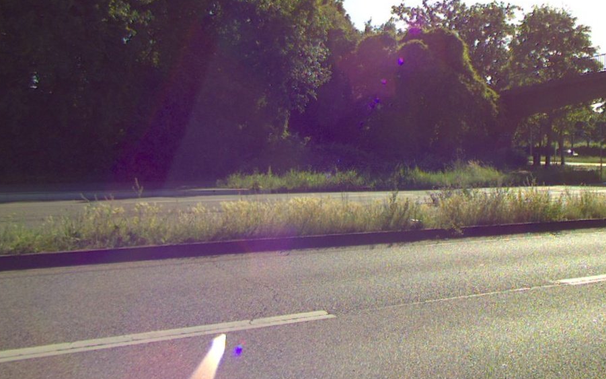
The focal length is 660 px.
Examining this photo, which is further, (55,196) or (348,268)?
(55,196)

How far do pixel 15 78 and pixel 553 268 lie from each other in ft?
70.7

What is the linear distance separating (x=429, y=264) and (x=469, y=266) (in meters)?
0.54

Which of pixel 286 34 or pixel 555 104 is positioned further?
pixel 555 104

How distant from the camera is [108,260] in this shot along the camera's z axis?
847 centimetres

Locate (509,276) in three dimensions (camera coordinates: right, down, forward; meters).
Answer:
(2.50, 1.00, 7.92)

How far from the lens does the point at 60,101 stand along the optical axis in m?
25.1

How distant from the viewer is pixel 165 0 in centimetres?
3218

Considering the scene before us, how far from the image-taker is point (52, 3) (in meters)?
24.1

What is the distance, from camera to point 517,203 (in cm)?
1208

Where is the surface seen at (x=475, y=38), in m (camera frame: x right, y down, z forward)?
(15.04, -12.63, 55.91)

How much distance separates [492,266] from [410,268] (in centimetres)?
109

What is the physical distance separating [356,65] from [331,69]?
1.63 meters

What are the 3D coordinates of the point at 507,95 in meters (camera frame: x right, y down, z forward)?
(13.73, -6.01, 43.16)

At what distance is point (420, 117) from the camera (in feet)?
117

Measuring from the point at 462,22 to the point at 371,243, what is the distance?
48.8 m

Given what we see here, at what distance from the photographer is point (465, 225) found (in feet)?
37.1

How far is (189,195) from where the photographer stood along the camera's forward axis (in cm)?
2160

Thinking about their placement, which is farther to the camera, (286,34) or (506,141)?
(506,141)

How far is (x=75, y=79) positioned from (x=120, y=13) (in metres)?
3.09

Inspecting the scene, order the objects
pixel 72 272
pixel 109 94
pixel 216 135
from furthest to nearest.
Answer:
pixel 216 135
pixel 109 94
pixel 72 272

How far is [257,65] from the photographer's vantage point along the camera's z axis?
98.0 feet

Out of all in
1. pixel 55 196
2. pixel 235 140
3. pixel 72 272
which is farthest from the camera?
pixel 235 140
